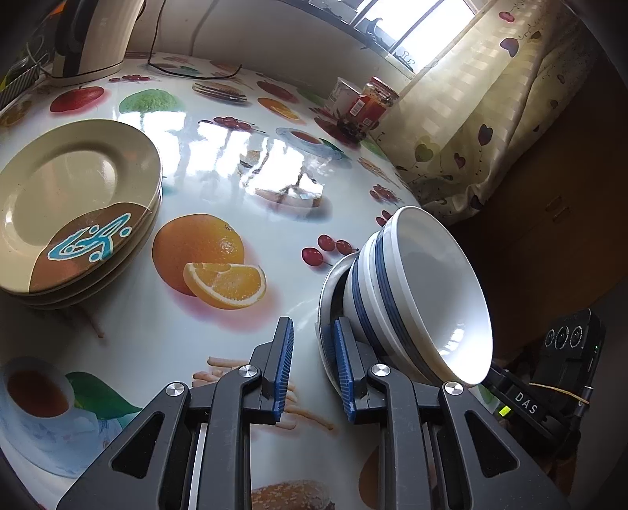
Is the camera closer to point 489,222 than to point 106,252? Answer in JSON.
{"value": false}
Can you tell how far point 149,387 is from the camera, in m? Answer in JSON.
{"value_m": 0.090}
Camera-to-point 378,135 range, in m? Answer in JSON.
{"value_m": 0.572}
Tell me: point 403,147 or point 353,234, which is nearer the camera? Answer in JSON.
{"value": "point 353,234"}
